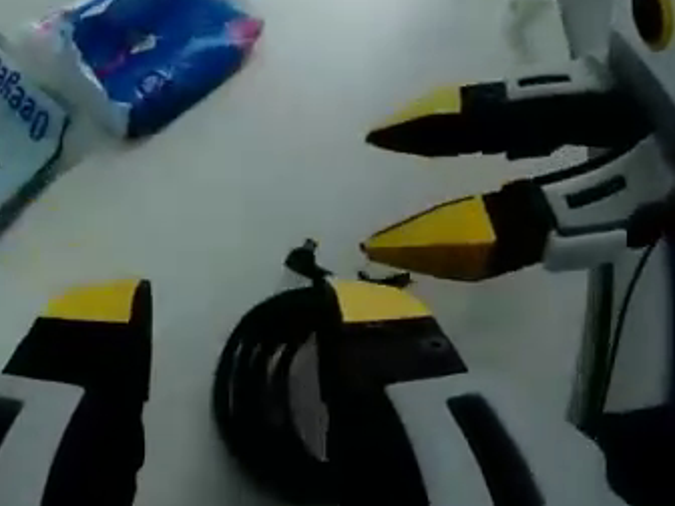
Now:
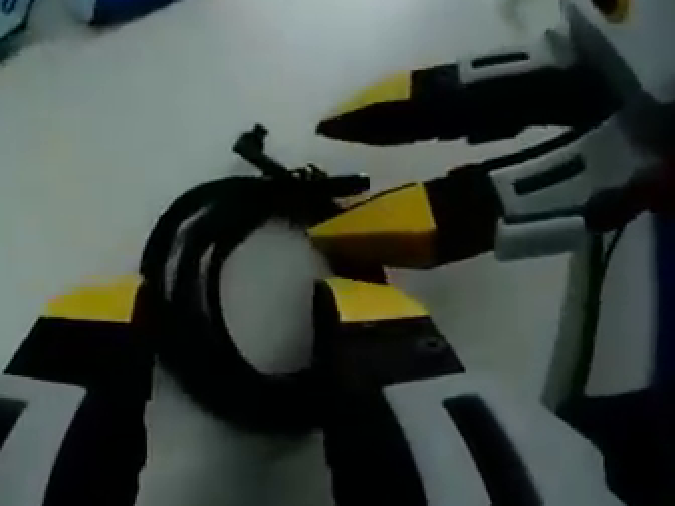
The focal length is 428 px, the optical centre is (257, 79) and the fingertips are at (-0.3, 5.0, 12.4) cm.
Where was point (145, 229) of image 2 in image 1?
[216, 350]
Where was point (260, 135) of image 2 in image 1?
[310, 249]
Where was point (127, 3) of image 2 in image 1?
[159, 112]
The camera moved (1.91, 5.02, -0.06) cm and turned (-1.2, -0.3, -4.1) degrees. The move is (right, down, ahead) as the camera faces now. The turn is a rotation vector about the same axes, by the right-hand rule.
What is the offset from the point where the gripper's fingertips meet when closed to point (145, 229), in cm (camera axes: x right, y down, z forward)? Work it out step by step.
Match in image 1: (216, 350)
Lens distortion: too large to triangulate
Estimated depth ≈ 15.6 cm
Right of the camera ≈ -4.4 cm
Down from the camera ≈ 5.9 cm
Offset = (right, down, depth) − fingertips = (-4.4, 5.9, 15.6) − (-0.3, 5.0, 12.4) = (-4.1, 0.9, 3.2) cm
Between the fingers? no
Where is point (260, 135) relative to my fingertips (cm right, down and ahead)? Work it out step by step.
Match in image 1: (310, 249)
Lens distortion: too large to triangulate
Estimated depth ≈ 19.0 cm
Right of the camera = (x − centre x) × depth ÷ focal length = (260 − 257) × 19.0 ÷ 428 = 0.1 cm
Down from the camera = (y − centre y) × depth ÷ focal length = (135 − 79) × 19.0 ÷ 428 = 2.5 cm
Offset = (right, down, depth) − fingertips = (0.1, 2.5, 19.0) − (-0.3, 5.0, 12.4) = (0.4, -2.5, 6.6) cm
Between the fingers? no
